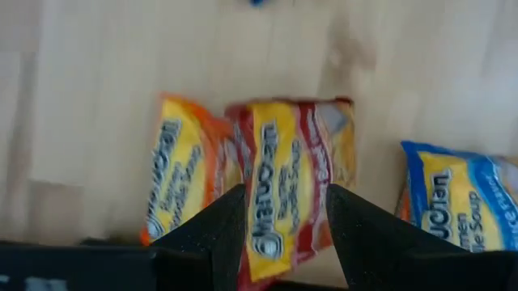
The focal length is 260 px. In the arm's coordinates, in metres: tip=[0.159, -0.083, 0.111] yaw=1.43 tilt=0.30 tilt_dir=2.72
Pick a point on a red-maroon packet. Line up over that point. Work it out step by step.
Red-maroon packet: at (282, 149)
Spot straight below the gripper: (267, 169)
Error right in the image: about 0.010 m
Error up in the image: about 0.014 m
Image right, in the arm's axes = (cos(yaw), sin(yaw)) = (cos(1.43), sin(1.43)) = (0.140, 0.990)
Image up, in the arm's axes = (-sin(yaw), cos(yaw)) = (-0.990, 0.140)
Move = error right * image right + error up * image up = 0.010 * (0.140, 0.990) + 0.014 * (-0.990, 0.140) = (-0.012, 0.012) m
Target = tip + move = (0.159, -0.083) + (-0.012, 0.012) = (0.147, -0.071) m
Distance to move = sqrt((-0.012)^2 + 0.012^2) = 0.017 m
Lined up before the move (within 0.02 m)? 0.017 < 0.02, so yes
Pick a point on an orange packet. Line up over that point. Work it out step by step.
Orange packet: at (182, 182)
Spot straight below the gripper: (267, 169)
Error right in the image: about -0.062 m
Error up in the image: about -0.011 m
Image right, in the arm's axes = (cos(yaw), sin(yaw)) = (cos(1.43), sin(1.43)) = (0.140, 0.990)
Image up, in the arm's axes = (-sin(yaw), cos(yaw)) = (-0.990, 0.140)
Move = error right * image right + error up * image up = -0.062 * (0.140, 0.990) + (-0.011) * (-0.990, 0.140) = (0.002, -0.063) m
Target = tip + move = (0.159, -0.083) + (0.002, -0.063) = (0.161, -0.146) m
Distance to move = sqrt(0.002^2 + (-0.063)^2) = 0.063 m
Lined up before the move (within 0.02 m)? 0.063 >= 0.02, so no
